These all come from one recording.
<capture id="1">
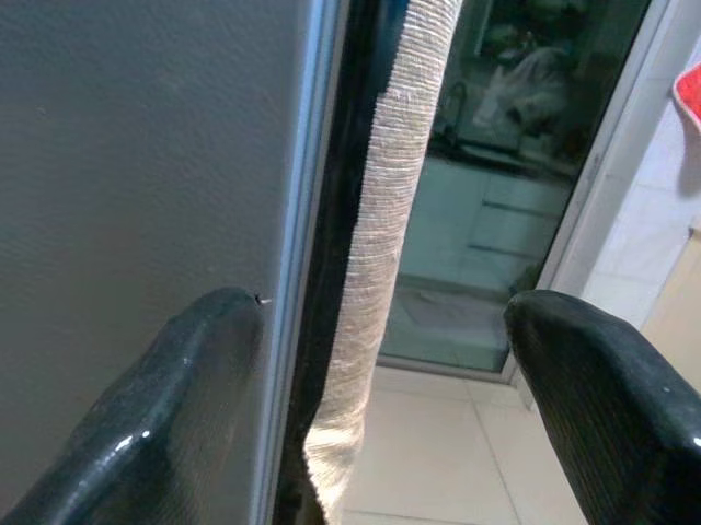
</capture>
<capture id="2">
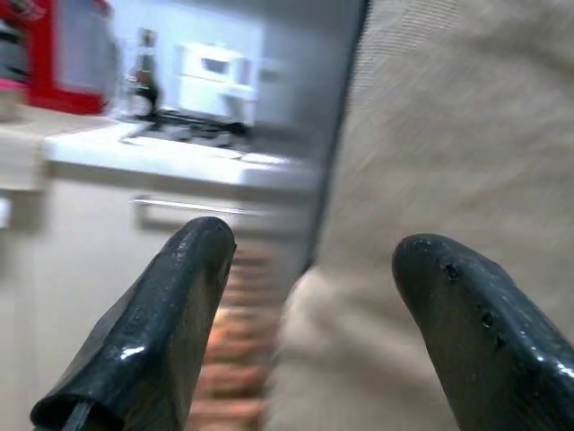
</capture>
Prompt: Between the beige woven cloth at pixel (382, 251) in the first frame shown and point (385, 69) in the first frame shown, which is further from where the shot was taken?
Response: My answer is the beige woven cloth at pixel (382, 251) in the first frame shown.

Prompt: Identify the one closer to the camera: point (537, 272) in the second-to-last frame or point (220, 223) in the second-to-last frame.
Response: Pretty sure it's point (220, 223) in the second-to-last frame.

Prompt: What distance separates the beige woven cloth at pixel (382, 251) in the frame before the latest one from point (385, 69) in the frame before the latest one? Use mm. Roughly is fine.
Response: My estimate is 51 mm.

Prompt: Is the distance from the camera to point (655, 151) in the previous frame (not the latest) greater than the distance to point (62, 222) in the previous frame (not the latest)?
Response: yep

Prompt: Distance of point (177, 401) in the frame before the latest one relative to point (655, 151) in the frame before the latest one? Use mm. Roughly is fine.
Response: 1232 mm or so.

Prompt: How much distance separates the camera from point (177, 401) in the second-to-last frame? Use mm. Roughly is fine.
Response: The depth is 61 mm.

